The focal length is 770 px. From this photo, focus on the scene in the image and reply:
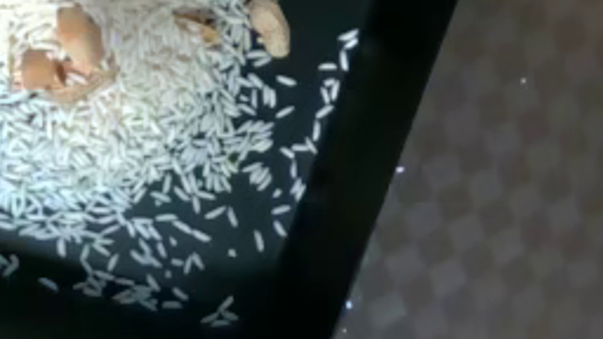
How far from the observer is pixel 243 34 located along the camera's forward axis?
0.242 m

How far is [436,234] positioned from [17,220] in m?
0.142

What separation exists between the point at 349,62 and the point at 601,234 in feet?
0.398

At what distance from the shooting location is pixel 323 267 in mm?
248

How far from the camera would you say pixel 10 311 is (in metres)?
0.233

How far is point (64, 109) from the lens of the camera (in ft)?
0.759

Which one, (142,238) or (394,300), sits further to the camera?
(394,300)

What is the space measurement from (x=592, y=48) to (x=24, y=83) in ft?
0.638

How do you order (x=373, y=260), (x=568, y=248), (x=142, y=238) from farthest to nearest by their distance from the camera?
(x=568, y=248) > (x=373, y=260) > (x=142, y=238)

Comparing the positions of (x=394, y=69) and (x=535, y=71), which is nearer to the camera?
(x=394, y=69)

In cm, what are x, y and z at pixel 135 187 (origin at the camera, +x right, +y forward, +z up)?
(-5.3, 24.4, -0.6)

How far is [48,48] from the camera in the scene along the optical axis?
0.736 feet

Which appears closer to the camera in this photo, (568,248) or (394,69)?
(394,69)

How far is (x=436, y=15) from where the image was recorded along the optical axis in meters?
0.231

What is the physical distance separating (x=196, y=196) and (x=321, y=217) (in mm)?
42

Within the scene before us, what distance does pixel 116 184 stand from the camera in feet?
0.794

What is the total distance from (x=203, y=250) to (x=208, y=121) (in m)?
0.044

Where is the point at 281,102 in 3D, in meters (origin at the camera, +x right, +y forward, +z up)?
(-0.007, 0.250, 0.022)

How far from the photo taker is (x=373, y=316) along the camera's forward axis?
276 mm

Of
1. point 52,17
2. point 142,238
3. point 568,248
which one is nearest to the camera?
point 52,17

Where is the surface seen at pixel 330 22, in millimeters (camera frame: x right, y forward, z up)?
(9, 249, 48)

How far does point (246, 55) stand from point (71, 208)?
73mm

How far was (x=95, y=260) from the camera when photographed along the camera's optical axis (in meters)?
0.246
